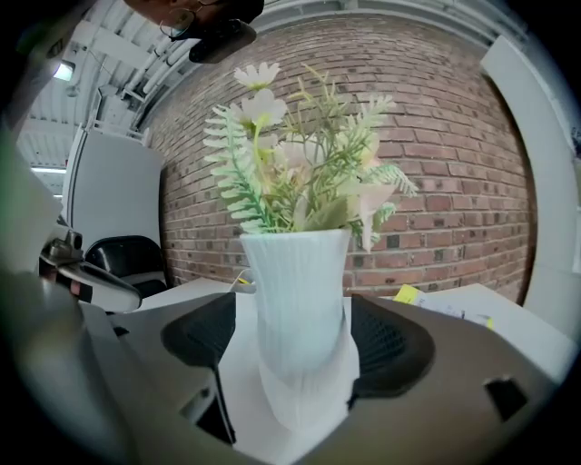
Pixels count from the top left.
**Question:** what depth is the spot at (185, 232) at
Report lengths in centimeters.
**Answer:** 63.5 centimetres

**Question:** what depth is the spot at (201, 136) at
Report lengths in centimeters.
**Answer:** 57.2 centimetres

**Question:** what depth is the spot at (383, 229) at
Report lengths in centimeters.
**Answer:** 36.8 centimetres

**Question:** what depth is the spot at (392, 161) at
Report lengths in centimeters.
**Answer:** 34.1 centimetres

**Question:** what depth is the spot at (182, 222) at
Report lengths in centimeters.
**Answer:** 64.0 centimetres

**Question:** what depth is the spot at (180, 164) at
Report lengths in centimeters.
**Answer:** 63.5 centimetres

